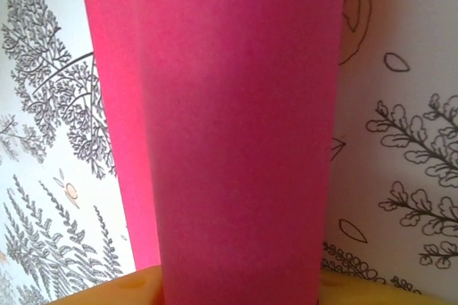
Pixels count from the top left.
What is the separation between the fingertips and the pink paper at (237, 12)? -> 7.0 centimetres
